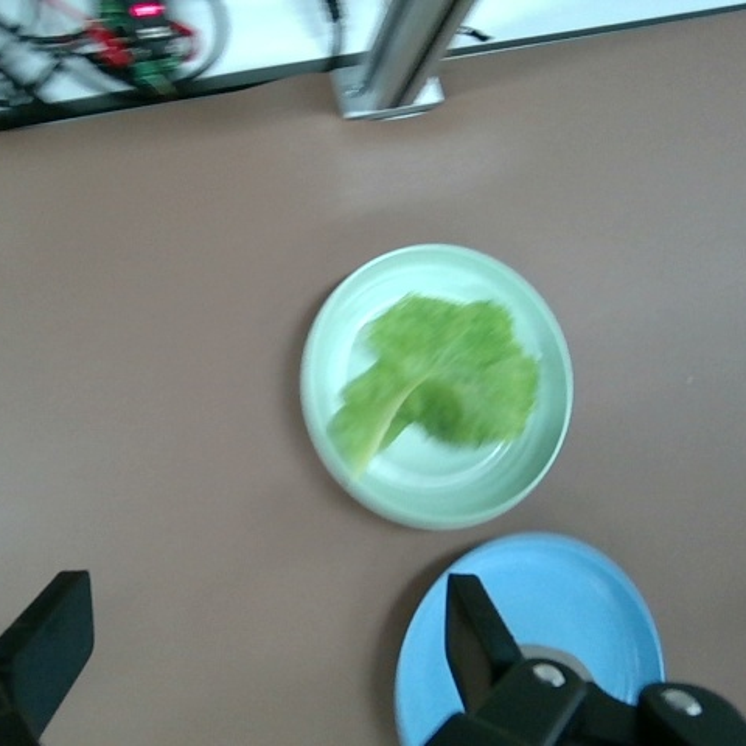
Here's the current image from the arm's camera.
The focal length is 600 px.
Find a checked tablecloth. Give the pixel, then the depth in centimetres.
checked tablecloth not visible

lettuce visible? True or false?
true

